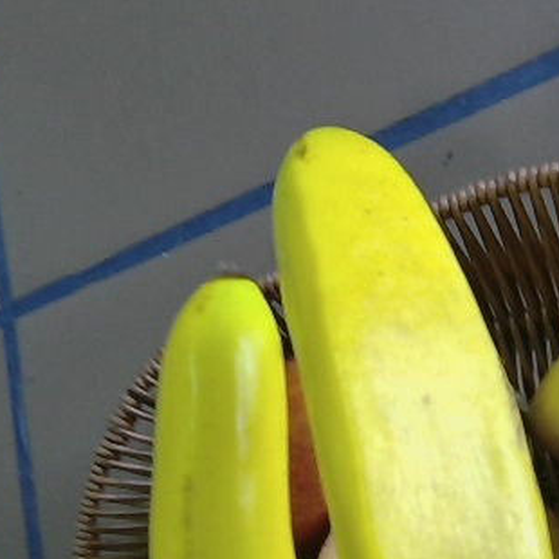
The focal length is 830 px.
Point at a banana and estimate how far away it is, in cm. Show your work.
Position in the image: (421, 444)
Endpoints: (323, 479), (526, 443)
Span in pixels = sqrt((526 - 323)^2 + (479 - 443)^2) = 206 px
Actual span: about 3.0 cm
Depth = focal length * actual span / span in pixels = 830 * 3.0 / 206 = 12.1 cm
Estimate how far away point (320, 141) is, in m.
0.153
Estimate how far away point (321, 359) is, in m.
0.127
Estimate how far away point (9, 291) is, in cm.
41.9
